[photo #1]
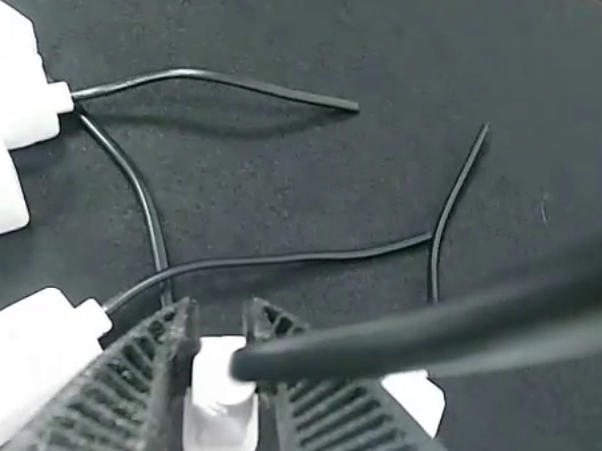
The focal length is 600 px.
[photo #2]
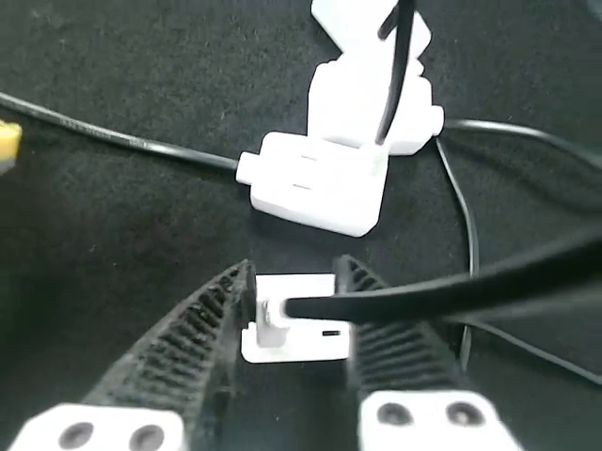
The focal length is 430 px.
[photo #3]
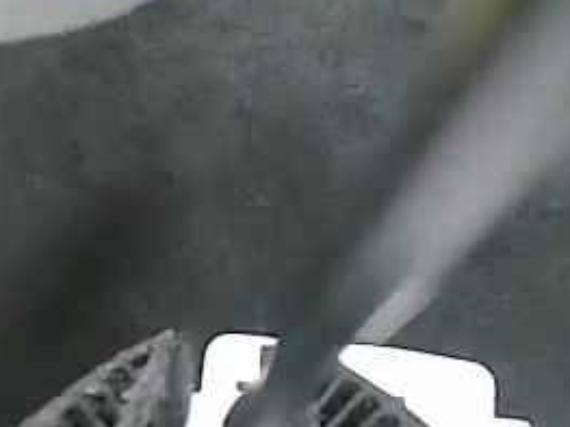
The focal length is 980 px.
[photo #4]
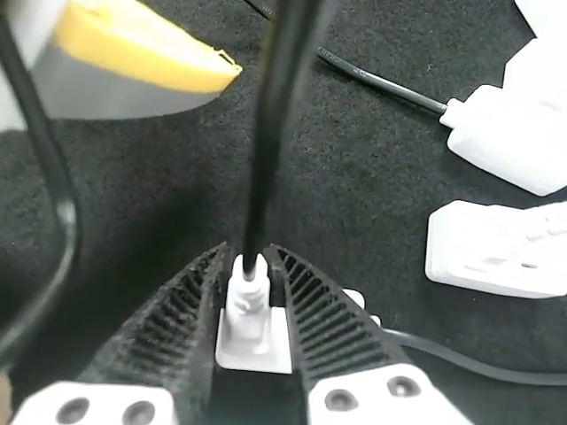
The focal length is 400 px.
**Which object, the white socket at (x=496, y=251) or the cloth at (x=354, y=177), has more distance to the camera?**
the cloth

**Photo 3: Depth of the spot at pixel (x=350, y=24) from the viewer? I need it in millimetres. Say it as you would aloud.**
two hundred millimetres

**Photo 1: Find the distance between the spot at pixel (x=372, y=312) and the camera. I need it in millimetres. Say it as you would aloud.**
two hundred twenty-two millimetres

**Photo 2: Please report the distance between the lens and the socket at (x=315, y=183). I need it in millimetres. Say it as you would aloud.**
one hundred fifty-five millimetres

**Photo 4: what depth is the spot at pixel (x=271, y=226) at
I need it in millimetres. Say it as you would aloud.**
one hundred sixty millimetres

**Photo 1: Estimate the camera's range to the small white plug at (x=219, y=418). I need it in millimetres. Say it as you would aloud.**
one hundred seventeen millimetres

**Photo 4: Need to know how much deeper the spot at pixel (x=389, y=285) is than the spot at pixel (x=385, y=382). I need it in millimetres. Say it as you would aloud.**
eighty-one millimetres

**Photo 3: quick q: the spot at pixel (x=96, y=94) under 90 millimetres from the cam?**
no

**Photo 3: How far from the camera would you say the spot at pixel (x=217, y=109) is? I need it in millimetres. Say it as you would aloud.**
one hundred ninety-five millimetres

